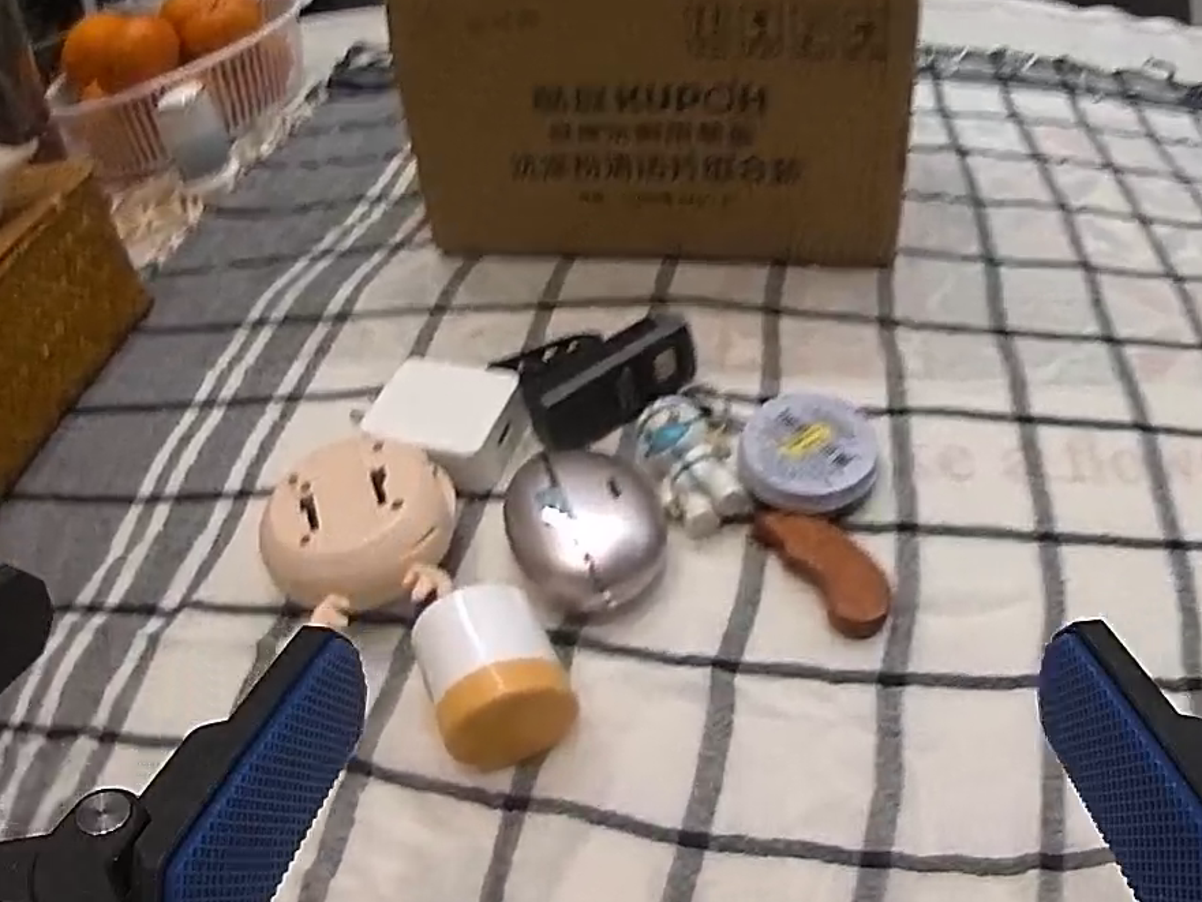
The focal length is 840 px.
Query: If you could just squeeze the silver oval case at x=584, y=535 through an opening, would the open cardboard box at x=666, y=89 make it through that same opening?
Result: no
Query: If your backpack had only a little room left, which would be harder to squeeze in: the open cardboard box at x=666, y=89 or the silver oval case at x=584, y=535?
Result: the open cardboard box
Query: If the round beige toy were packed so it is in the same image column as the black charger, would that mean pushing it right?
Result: yes
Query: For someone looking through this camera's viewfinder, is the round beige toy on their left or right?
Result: left
